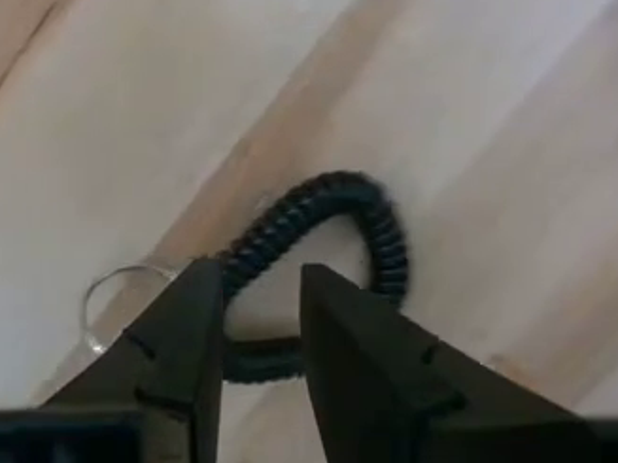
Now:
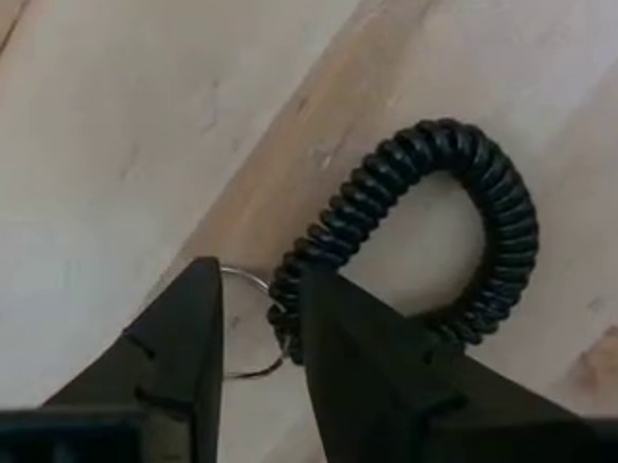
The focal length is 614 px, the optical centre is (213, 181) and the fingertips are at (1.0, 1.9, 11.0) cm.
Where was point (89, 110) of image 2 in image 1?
[65, 149]
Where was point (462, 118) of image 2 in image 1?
[370, 170]
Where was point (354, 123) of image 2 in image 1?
[285, 170]
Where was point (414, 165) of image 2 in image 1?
[316, 209]
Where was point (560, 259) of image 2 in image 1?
[443, 294]
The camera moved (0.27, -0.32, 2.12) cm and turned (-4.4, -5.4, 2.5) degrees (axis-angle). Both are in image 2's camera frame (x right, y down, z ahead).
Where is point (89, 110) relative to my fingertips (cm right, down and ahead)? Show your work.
Match in image 1: (65, 149)
Lens distortion: small
Without the rotation = (65, 149) rotated by (4.4, 5.4, -2.5) degrees = (122, 108)
Parallax in x = 122 - 89 = 33 px
Pixels from centre = 122 - 213 = -91 px
Depth = (focal length · move right - pixels from centre · move ahead) / parallax = (614 · 0.27 - (-91) · 2.12) / 33 = (165.78 - (-192.92)) / 33 = 358.7 / 33 = 10.9 cm
Right of the camera = (x - centre x) · depth / focal length = (89 - 213) · 10.9 / 614 = -2.2 cm
Down from the camera = (y - centre y) · depth / focal length = (110 - 181) · 10.9 / 614 = -1.3 cm
From the fingertips = (right, down, depth) - fingertips = (-2.2, -1.3, 10.9) - (1.0, 1.9, 11.0) = (-3.2, -3.2, -0.1) cm
If I closed now, would that point be between the fingertips? no
